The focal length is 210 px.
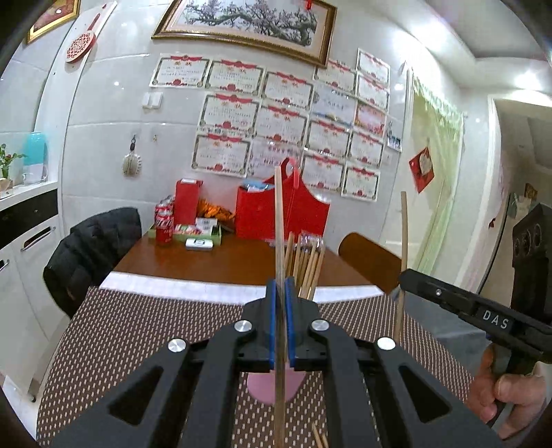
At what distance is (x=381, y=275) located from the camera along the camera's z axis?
0.827 m

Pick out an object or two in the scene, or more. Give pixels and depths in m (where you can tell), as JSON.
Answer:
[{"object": "wooden table", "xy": [224, 261], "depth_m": 0.663}, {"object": "brown dotted mat", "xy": [121, 331], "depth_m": 0.278}, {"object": "black jacket", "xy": [90, 248]}, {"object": "wooden chopstick", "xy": [279, 221], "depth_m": 0.153}, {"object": "pink holder", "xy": [265, 385], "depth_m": 0.225}]

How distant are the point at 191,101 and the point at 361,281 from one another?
1.062 m

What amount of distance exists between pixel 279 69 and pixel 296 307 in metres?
1.153

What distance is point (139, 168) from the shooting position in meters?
0.838

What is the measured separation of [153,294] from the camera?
411 millimetres

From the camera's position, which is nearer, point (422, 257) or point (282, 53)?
point (282, 53)

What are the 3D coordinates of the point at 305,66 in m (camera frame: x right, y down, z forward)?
(0.148, -0.882, 0.880)

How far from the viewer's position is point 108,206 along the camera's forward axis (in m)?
0.839

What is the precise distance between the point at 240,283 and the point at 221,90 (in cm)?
87.8

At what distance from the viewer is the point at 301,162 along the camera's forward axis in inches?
41.58

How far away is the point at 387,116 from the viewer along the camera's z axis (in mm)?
1099

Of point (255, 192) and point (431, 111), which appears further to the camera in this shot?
point (431, 111)

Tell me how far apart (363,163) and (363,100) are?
1.325 feet

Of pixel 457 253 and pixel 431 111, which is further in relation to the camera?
pixel 457 253

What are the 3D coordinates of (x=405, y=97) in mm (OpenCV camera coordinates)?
(907, -948, 1084)

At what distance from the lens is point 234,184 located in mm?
1002

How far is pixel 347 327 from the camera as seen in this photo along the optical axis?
1.451ft
